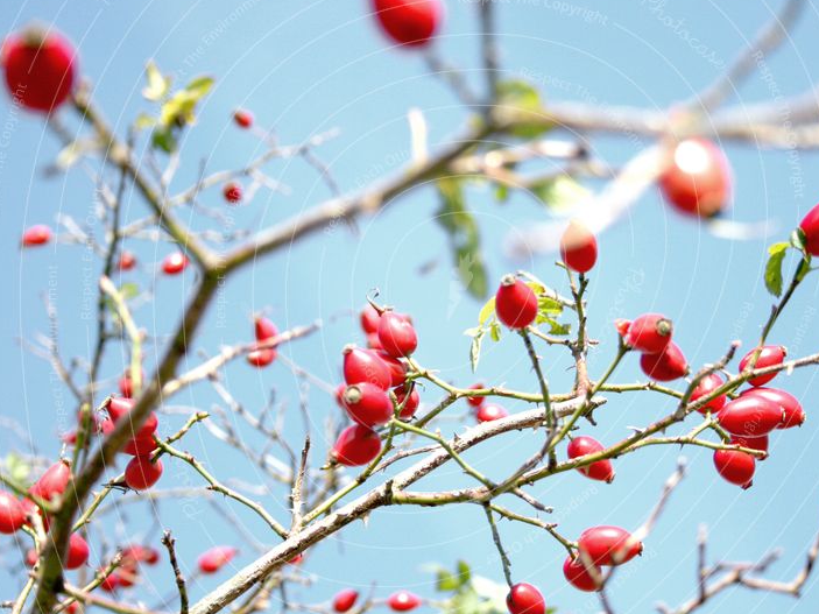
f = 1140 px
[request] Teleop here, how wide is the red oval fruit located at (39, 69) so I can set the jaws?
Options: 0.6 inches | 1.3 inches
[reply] 0.6 inches
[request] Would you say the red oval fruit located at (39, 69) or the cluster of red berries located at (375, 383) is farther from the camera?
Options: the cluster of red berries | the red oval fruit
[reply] the cluster of red berries
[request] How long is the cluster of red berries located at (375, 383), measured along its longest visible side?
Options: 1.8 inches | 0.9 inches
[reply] 1.8 inches
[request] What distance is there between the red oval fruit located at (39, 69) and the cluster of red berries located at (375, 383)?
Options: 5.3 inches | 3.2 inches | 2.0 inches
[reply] 5.3 inches
